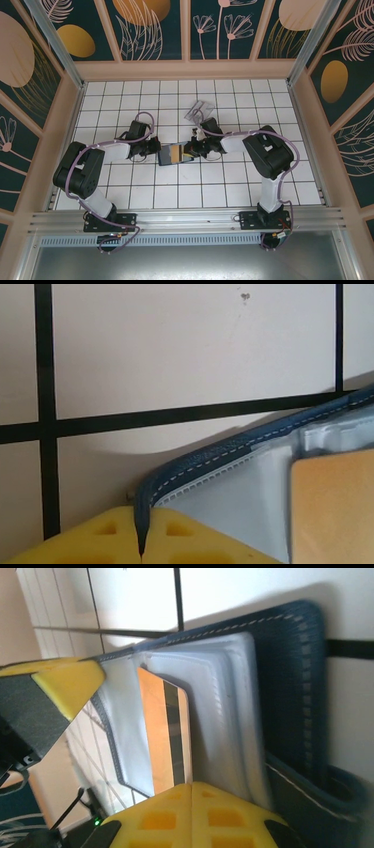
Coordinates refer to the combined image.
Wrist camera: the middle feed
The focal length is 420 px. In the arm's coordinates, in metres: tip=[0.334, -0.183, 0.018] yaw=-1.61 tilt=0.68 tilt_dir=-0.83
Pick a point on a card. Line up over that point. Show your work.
Card: pixel (341, 524)
Spot straight below the gripper: (120, 517)
Offset right in the image ≈ 0.069 m
Offset up in the image ≈ -0.011 m
Image right, in the arm's axes = (cos(yaw), sin(yaw)) = (cos(-1.61), sin(-1.61)) = (-0.039, -0.999)
Image up, in the arm's axes = (-sin(yaw), cos(yaw)) = (0.999, -0.039)
Move = offset right × image right + offset up × image up = 0.069 × (-0.039, -0.999) + (-0.011) × (0.999, -0.039) = (-0.014, -0.069) m
New position = tip + move = (0.334, -0.183) + (-0.014, -0.069) = (0.320, -0.252) m
Distance to move = √((-0.014)² + (-0.069)²) = 0.070 m
Already lined up (within 0.02 m)? 0.070 ≥ 0.02, so no
